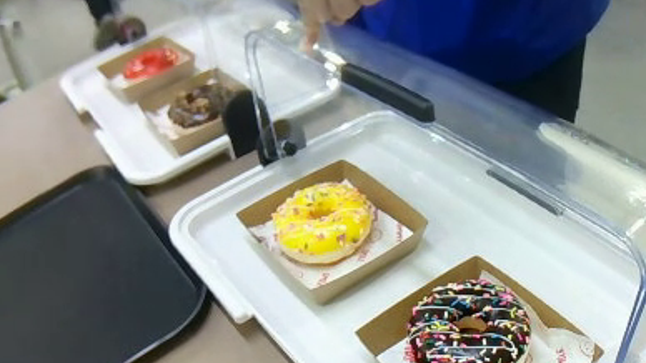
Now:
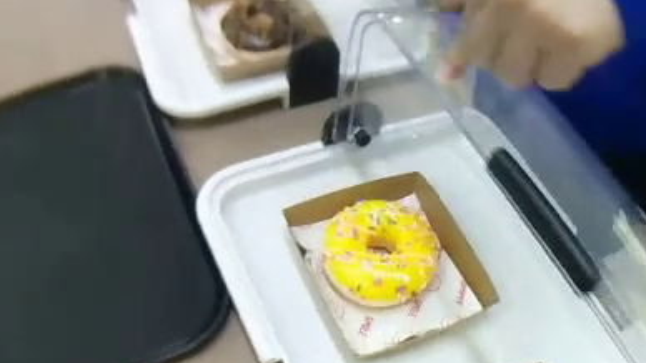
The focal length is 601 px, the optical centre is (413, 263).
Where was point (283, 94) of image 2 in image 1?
[227, 146]
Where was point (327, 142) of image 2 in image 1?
[264, 162]
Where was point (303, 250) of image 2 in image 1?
[260, 239]
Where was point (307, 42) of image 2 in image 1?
[231, 98]
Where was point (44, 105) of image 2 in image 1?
[41, 211]
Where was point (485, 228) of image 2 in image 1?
[414, 188]
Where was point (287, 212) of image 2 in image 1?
[240, 215]
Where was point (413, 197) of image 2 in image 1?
[345, 181]
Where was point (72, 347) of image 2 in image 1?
[87, 361]
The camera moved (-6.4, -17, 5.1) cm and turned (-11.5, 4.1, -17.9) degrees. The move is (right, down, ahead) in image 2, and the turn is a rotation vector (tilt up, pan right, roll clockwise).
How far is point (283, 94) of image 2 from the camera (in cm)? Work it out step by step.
Same point in image 1: (227, 146)
Lens distortion: too large to triangulate
Depth by eye ≈ 56.6 cm
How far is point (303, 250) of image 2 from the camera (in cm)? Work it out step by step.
Same point in image 1: (260, 239)
Lens distortion: small
Corrected for the turn = (260, 239) rotated by (11.5, -4.1, 17.9) degrees = (242, 59)
Shift in y = 59 - 250 = -191 px
Pixels from centre = 59 - 263 = -204 px
Depth = (focal length · move down - pixels from centre · move ahead) / shift = (601 · (-17) - (-204) · 5.1) / (-191) = (-10217 - (-1040.4)) / (-191) = -9176.6 / (-191) = 48.0 cm
